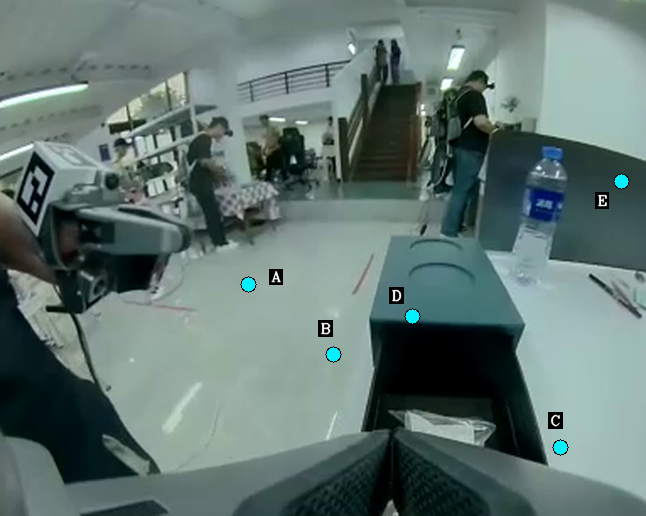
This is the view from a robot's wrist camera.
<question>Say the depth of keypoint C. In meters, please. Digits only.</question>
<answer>0.118</answer>
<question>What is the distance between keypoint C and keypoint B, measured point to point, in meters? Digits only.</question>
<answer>1.224</answer>
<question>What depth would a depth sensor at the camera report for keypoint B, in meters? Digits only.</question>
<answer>1.282</answer>
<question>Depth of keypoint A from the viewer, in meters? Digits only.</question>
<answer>2.075</answer>
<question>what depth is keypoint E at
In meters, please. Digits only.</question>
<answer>0.271</answer>
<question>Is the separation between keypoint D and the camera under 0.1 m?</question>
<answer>No</answer>
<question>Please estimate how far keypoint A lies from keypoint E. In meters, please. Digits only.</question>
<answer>2.164</answer>
